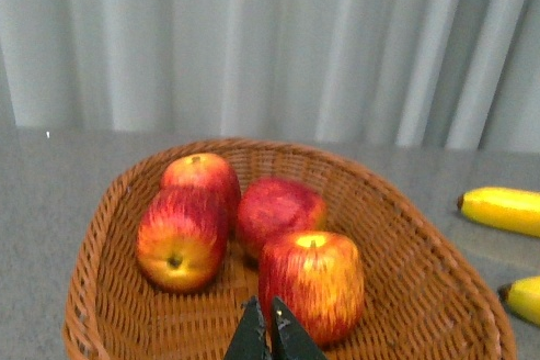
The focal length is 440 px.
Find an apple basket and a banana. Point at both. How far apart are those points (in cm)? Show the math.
Apple basket: pixel (427, 359), depth ≈ 24.7 cm
Banana: pixel (531, 213), depth ≈ 41.5 cm
Gap across the image ≈ 20.0 cm
Depth gap = 41.5 − 24.7 = 16.8 cm
Total distance = √(gap across the image² + depth gap²) = √(20.0² + 16.8²) = 26.1 cm
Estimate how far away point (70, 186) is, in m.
0.486
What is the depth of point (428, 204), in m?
0.479
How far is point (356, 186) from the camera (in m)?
0.382
